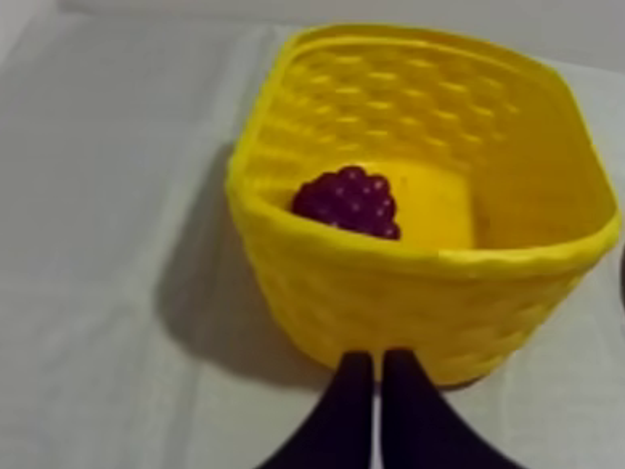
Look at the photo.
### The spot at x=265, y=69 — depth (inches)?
23.0 inches.

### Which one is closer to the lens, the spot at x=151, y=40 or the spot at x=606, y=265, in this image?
The spot at x=606, y=265.

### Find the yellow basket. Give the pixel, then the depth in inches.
x=304, y=267, 10.7 inches

